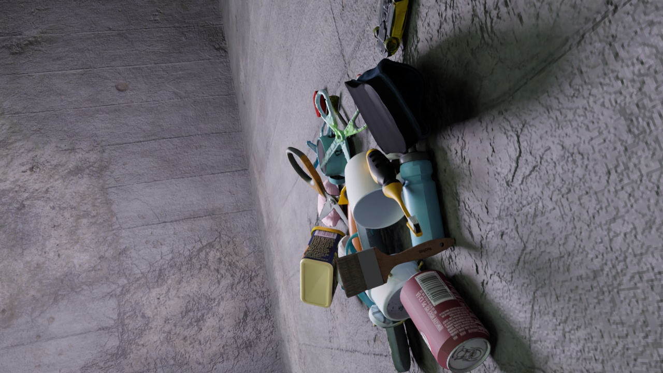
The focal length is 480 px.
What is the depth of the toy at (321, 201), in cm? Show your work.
Edge pixels: (327, 180), (328, 227)
True size across the view: about 9.8 cm
Size in the image = sqrt((328 - 327)^2 + (227 - 180)^2) = 47 px
Depth = focal length * true size / size in the image = 480 * 9.8 / 47 = 100.1 cm
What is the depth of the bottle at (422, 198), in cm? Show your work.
Edge pixels: (412, 151), (428, 240)
True size across the view: about 11.1 cm
Size in the image = sqrt((428 - 412)^2 + (240 - 151)^2) = 90 px
Depth = focal length * true size / size in the image = 480 * 11.1 / 90 = 59.2 cm
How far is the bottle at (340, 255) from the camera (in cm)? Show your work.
Edge pixels: (346, 235), (339, 285)
True size across the view: about 10.0 cm
Size in the image = sqrt((346 - 339)^2 + (285 - 235)^2) = 50 px
Depth = focal length * true size / size in the image = 480 * 10.0 / 50 = 96.0 cm
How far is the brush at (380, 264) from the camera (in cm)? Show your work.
Edge pixels: (340, 278), (454, 241)
True size across the view: about 13.7 cm
Size in the image = sqrt((454 - 340)^2 + (278 - 241)^2) = 120 px
Depth = focal length * true size / size in the image = 480 * 13.7 / 120 = 54.8 cm
